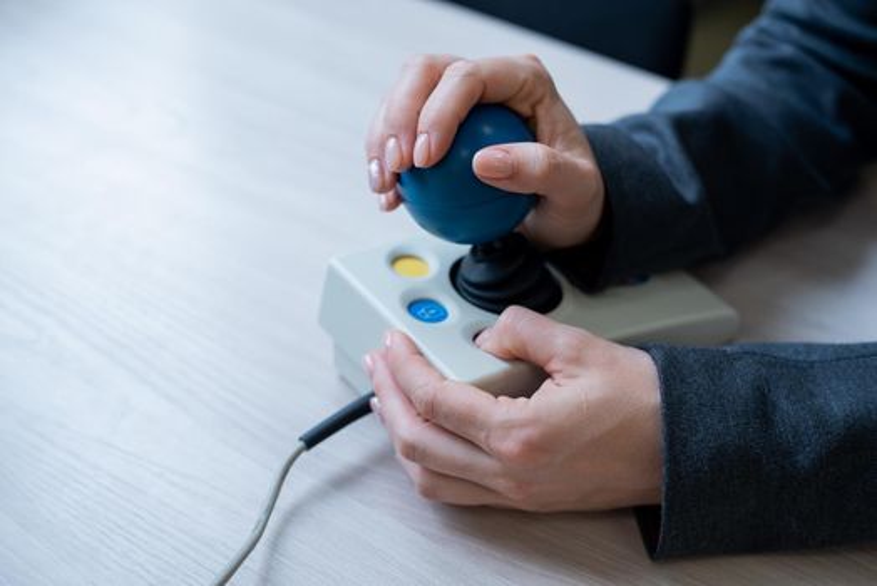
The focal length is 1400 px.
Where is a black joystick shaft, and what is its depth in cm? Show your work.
Location: (506, 277)
Endpoints: (452, 267), (559, 287)
Span in pixels = √((559 - 452)² + (287 - 267)²) = 109 px
Actual span ≈ 5.4 cm
Distance = focal length · actual span / span in pixels = 1400 · 5.4 / 109 = 69.4 cm
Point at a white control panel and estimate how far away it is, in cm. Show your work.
Location: (454, 320)
Endpoints: (320, 307), (735, 320)
Span in pixels = √((735 - 320)² + (320 - 307)²) = 415 px
Actual span ≈ 20.5 cm
Distance = focal length · actual span / span in pixels = 1400 · 20.5 / 415 = 69.2 cm
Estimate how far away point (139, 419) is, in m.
0.66
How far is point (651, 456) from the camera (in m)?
0.63
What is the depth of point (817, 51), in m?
0.90
